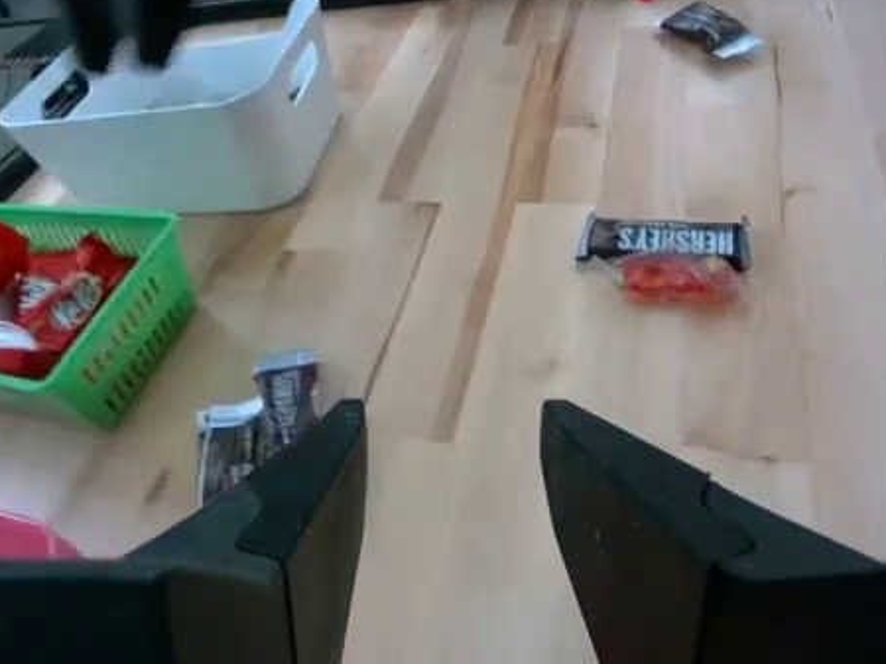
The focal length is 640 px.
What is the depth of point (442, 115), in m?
0.44
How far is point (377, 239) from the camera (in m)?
0.36
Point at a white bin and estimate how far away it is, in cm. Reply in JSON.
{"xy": [191, 138], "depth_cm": 36.6}
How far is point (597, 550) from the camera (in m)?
0.08
